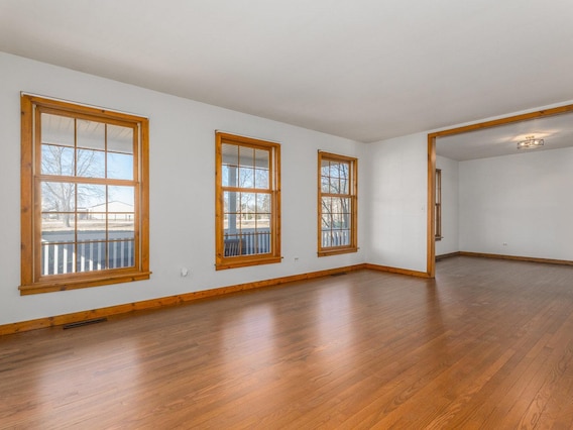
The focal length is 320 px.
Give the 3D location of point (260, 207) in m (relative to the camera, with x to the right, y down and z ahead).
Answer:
(-0.44, -0.13, 5.55)

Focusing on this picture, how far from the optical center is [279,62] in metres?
3.42

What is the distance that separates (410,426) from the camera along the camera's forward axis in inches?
72.1

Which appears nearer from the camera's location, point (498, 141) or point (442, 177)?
point (498, 141)

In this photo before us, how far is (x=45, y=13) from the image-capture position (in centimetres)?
265

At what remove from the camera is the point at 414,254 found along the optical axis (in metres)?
6.45

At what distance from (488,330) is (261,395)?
255 cm

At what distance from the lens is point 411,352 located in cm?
281

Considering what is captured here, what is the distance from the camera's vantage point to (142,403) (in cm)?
209

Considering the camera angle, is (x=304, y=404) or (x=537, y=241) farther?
(x=537, y=241)

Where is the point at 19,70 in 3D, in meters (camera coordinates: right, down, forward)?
(-2.76, -1.50, 3.39)

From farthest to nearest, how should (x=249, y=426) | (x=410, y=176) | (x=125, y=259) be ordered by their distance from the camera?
1. (x=410, y=176)
2. (x=125, y=259)
3. (x=249, y=426)

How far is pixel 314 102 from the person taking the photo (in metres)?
4.65

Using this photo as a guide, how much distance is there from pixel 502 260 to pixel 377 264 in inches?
153

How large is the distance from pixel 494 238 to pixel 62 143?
9.91 metres

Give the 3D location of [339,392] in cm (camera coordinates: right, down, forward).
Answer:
(36, 120, 219)

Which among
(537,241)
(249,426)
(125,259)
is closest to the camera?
(249,426)

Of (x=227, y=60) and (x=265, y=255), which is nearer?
(x=227, y=60)

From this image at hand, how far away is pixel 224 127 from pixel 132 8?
2459mm

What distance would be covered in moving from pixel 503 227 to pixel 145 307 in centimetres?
900

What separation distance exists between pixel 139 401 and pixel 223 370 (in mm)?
614

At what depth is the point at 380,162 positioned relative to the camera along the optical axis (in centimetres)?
711

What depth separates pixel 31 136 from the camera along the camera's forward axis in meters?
3.45
